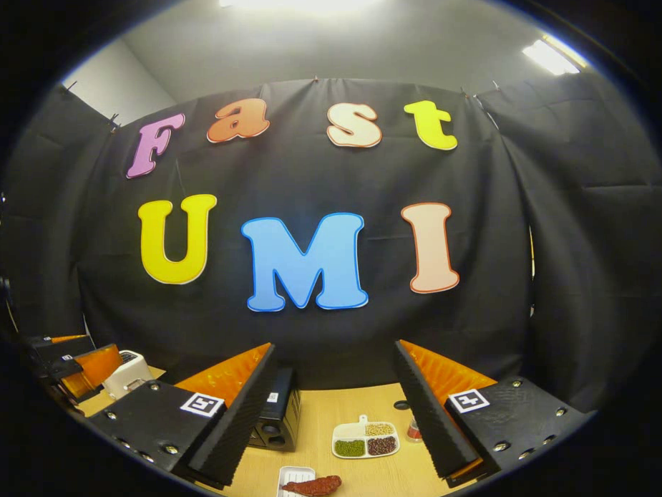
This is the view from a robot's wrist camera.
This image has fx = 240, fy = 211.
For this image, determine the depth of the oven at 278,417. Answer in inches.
11.7 in
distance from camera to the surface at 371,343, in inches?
23.8 in
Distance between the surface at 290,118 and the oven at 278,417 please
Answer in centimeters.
93.4 cm
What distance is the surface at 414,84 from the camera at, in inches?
28.6 in
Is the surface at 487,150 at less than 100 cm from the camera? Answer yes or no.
yes
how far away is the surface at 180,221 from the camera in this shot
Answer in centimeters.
60.8 cm
